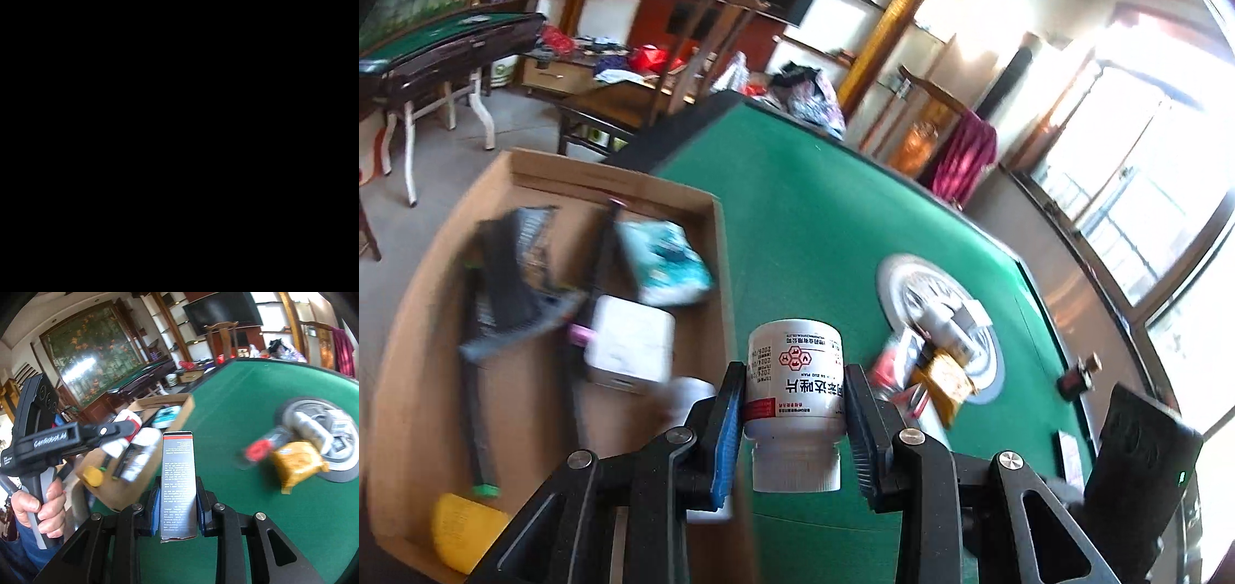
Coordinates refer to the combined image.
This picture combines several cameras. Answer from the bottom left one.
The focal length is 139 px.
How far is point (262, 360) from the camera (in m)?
0.452
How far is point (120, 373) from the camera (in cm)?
266.4
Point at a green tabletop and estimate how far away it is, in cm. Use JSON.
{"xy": [235, 404], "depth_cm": 30.0}
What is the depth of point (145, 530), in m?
0.063
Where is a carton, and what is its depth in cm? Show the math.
Location: (178, 483)
Edge pixels: (160, 487), (196, 487)
Size in pixels = 196 - 160 = 36 px
True size ~ 2.7 cm
Distance from the camera = focal length * true size / size in pixels = 139 * 2.7 / 36 = 10.4 cm
